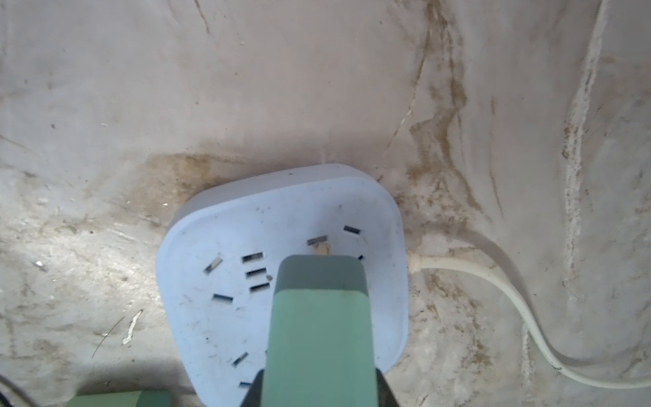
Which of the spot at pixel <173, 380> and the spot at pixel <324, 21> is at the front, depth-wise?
The spot at pixel <324, 21>.
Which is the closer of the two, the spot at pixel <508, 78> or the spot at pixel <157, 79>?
The spot at pixel <157, 79>.
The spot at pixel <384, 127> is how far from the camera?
14.5 cm.
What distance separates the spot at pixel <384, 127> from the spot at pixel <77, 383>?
18.4 cm.
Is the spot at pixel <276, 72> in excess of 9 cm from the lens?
Yes.
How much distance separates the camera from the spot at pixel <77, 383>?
14.8 cm.
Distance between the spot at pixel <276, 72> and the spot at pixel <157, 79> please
4.5 cm.
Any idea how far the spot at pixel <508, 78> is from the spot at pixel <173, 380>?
21.5 cm.
